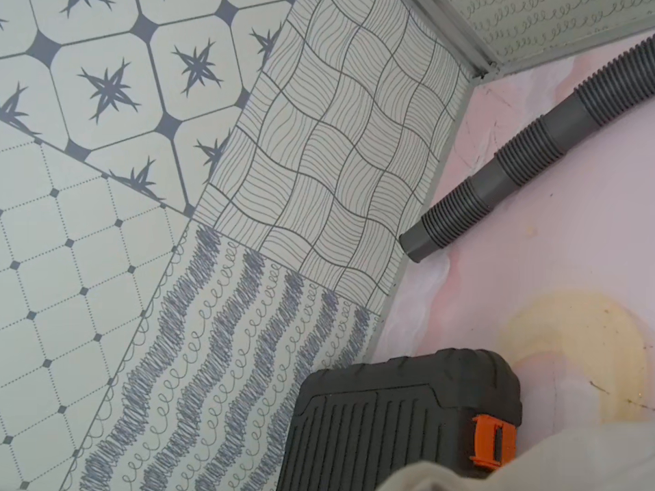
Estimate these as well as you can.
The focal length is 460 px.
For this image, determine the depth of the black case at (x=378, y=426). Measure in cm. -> Looks like 41.4 cm.
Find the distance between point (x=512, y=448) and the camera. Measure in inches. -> 13.8 in.
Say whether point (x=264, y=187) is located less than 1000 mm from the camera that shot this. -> Yes
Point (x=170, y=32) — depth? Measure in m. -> 0.512 m, roughly.
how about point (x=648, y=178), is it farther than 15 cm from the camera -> Yes
